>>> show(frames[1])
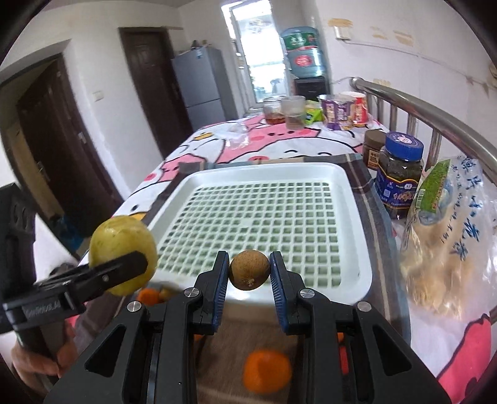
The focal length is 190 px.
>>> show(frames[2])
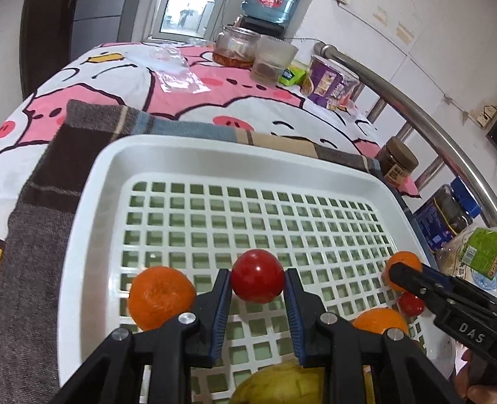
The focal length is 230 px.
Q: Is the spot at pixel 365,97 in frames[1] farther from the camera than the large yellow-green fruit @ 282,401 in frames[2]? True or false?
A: true
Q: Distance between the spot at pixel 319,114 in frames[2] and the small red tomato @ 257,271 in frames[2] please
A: approx. 43.2cm
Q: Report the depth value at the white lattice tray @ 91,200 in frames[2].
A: approx. 11.6cm
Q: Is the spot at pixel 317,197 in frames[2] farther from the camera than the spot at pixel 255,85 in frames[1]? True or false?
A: false
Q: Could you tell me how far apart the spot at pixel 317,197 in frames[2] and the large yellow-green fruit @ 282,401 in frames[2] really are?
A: approx. 19.4cm
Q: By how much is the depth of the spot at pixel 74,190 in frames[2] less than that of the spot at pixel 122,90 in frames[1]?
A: 112.8cm
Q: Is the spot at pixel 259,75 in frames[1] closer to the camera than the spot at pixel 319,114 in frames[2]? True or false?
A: false
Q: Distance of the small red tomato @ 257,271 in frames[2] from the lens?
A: approx. 10.5cm
